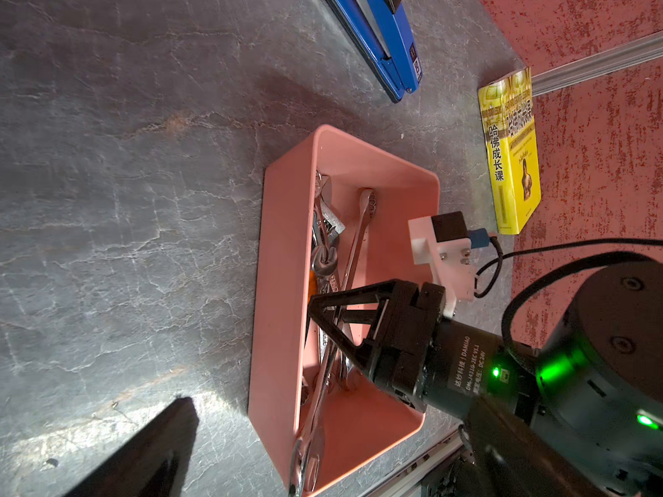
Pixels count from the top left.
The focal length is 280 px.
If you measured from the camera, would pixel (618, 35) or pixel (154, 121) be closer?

pixel (154, 121)

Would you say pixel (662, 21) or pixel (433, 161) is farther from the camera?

pixel (662, 21)

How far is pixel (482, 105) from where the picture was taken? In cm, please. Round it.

52

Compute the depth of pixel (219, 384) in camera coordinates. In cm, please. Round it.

23

